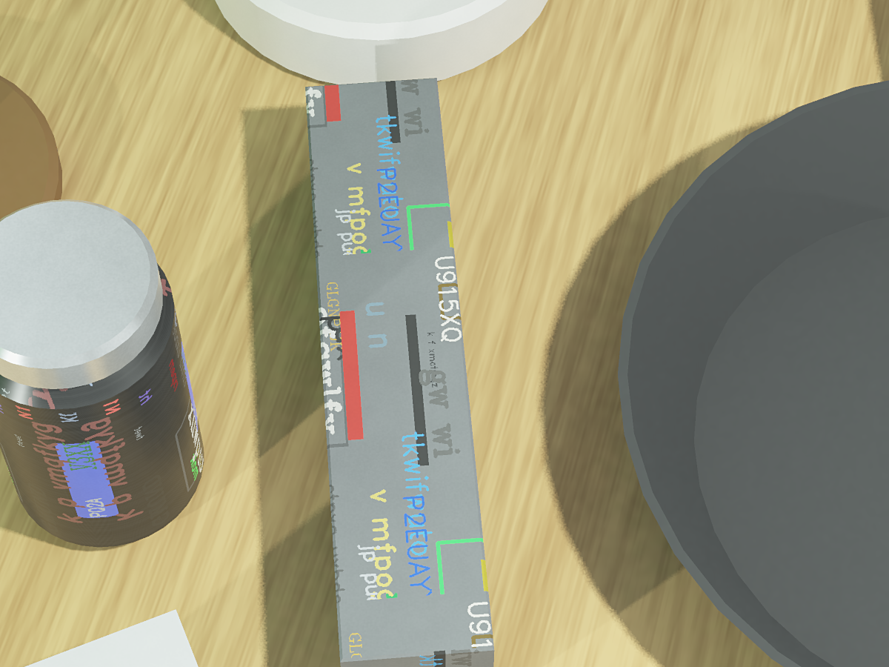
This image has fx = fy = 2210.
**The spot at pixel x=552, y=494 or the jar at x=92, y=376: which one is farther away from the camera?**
the spot at pixel x=552, y=494

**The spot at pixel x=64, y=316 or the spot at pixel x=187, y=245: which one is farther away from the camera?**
the spot at pixel x=187, y=245

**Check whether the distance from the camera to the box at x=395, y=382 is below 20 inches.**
no

